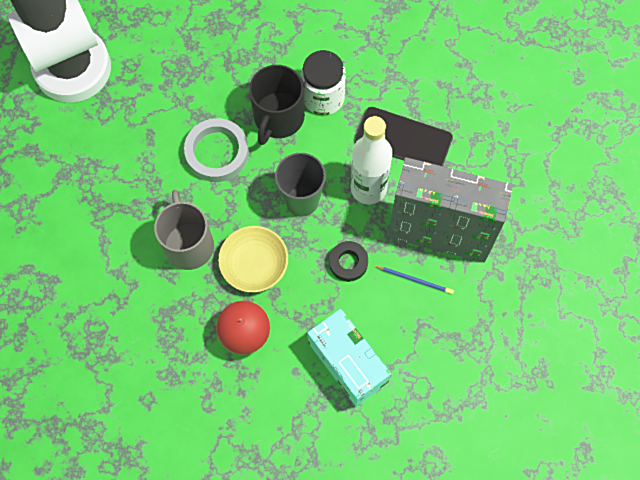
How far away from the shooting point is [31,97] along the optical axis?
1.65 m

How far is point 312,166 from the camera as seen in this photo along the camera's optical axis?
1520 mm

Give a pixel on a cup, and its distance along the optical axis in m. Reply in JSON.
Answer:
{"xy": [300, 182], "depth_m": 1.577}

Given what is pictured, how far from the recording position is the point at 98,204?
1587 millimetres

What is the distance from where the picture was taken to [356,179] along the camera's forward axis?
4.951 feet

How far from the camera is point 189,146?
1593 mm

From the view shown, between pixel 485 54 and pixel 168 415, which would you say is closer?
pixel 168 415

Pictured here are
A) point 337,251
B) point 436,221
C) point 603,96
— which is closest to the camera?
point 436,221

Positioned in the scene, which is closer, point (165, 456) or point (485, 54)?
point (165, 456)

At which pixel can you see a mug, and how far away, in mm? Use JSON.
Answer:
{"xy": [277, 96], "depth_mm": 1644}

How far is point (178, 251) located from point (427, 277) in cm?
39.6

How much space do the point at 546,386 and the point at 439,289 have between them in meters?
0.22

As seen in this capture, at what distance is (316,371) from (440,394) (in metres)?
0.19

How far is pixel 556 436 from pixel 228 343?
514 millimetres

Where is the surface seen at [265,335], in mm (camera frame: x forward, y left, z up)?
(1459, 82, -144)

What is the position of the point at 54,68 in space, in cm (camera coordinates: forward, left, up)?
(159.3, 43.8, 28.3)

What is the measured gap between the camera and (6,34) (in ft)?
5.56

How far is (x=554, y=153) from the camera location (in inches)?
63.34

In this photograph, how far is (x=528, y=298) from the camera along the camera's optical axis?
1.53 meters
